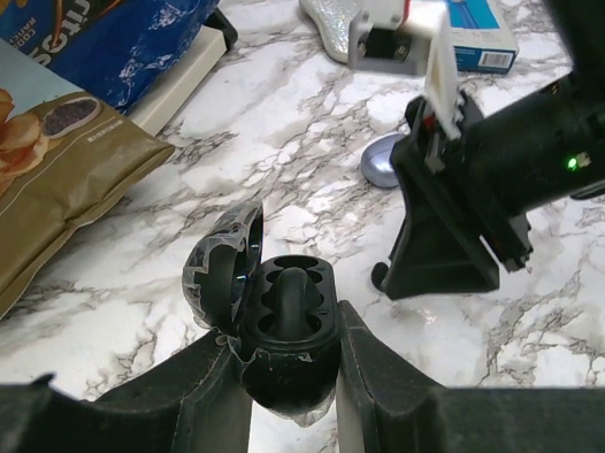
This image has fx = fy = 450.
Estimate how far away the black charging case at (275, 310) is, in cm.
10.8
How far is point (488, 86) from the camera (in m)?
0.525
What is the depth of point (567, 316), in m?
0.371
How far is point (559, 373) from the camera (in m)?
0.345
